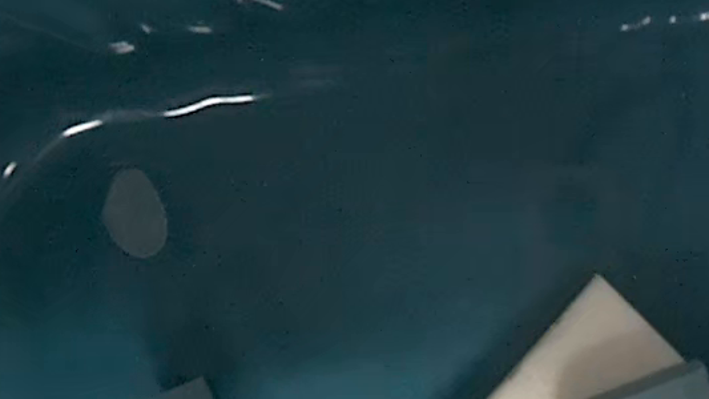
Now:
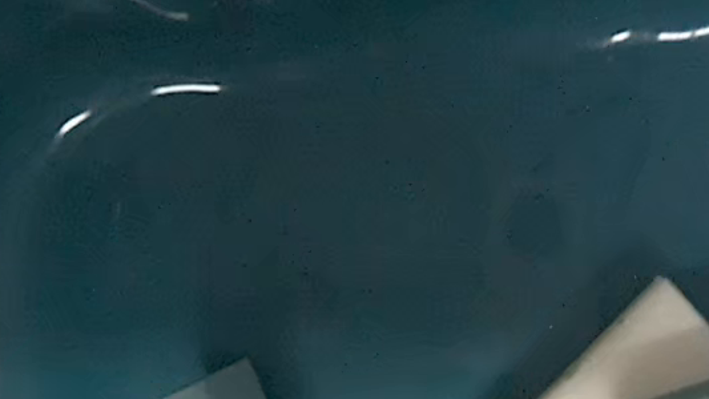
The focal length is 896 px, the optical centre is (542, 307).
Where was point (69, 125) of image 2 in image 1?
[29, 159]
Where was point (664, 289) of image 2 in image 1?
[601, 288]
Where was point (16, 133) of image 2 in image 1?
out of view
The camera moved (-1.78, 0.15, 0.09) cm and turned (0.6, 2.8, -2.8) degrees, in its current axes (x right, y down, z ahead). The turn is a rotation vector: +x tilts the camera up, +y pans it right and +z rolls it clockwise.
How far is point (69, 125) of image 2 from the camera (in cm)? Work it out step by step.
Match in image 1: (29, 159)
Lens distortion: small, but non-square pixels can throw off triangulation
Depth by eye ≈ 15.1 cm
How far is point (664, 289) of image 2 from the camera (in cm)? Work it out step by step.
Match in image 1: (601, 288)
Lens distortion: small
With the camera's turn undone = (601, 288) rotated by (-0.6, -2.8, 2.8) degrees = (558, 299)
Disparity in x = 558 − 664 = -106 px
Pixels from centre = 558 − 542 = 16 px
Depth = (focal length × move right − pixels from centre × move ahead) / disparity = (896 × (-1.78) − 16 × 0.09) / (-106) = (-1594.88 − 1.44) / (-106) = -1596.32 / (-106) = 15.1 cm
